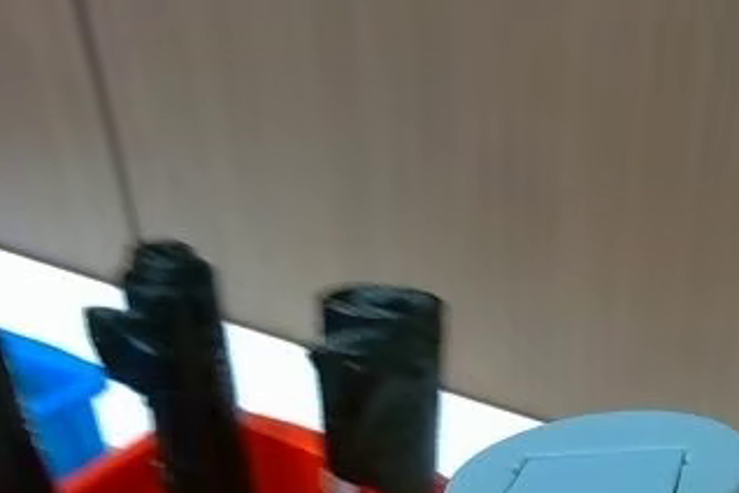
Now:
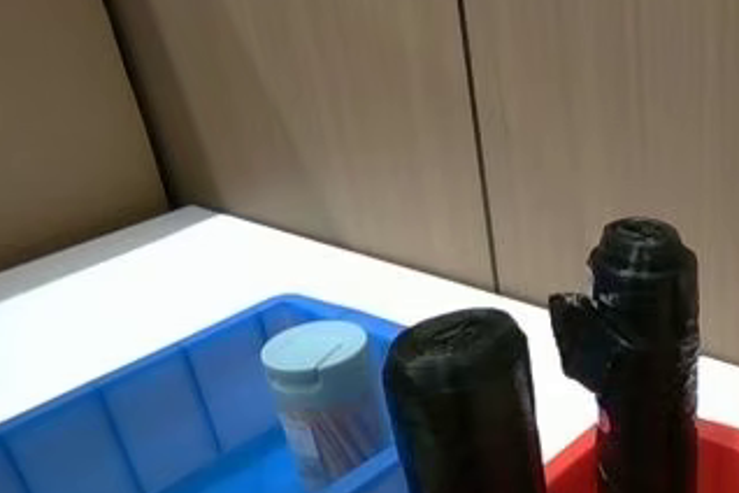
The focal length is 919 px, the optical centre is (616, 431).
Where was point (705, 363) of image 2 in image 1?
hidden
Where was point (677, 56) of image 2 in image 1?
[281, 84]
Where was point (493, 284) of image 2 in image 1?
hidden
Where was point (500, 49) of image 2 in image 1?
[124, 63]
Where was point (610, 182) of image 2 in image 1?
[237, 194]
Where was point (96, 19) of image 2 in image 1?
out of view
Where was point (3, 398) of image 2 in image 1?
out of view
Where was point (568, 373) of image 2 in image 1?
[111, 377]
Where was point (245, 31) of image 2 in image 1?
out of view
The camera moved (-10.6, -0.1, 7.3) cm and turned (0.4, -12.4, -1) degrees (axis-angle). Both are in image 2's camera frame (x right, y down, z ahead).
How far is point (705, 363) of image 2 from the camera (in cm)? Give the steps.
In image 1: hidden, so can't triangulate
Estimated depth: about 57.3 cm
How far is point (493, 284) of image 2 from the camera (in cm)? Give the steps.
In image 1: hidden, so can't triangulate
Estimated depth: about 65.8 cm
